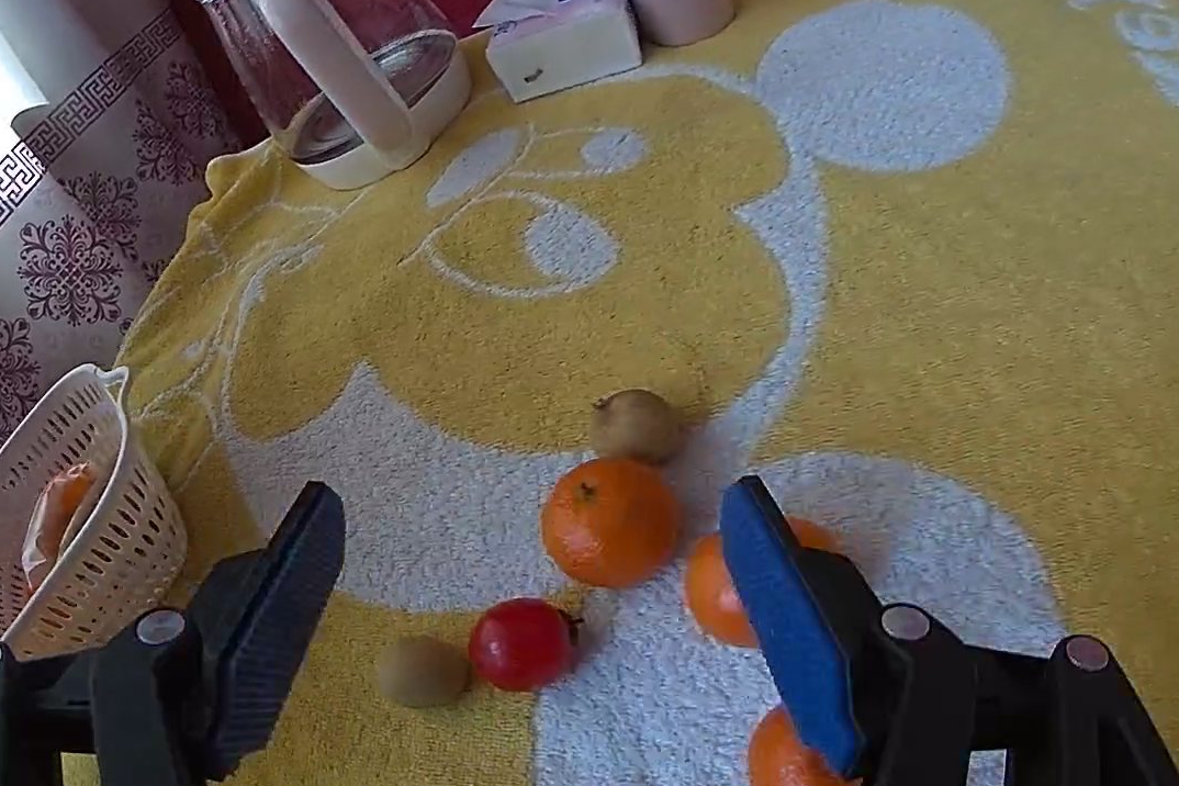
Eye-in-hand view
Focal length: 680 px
[request] For the yellow towel and the tangerine located at (711, 597), whose distance to the camera is larger? Tell me briefly.
[reply] Probably the yellow towel.
[request] Where along the depth axis is the white basket, counting from the camera? Answer in a sentence.
[reply] It's roughly 23.4 cm from the lens.
[request] What's the orange located at (607, 523)'s width? Tell me briefly.
[reply] Approximately 4.0 cm.
[request] What's the camera's distance to the red tomato? Answer in a sentence.
[reply] Its depth is about 17.4 cm.
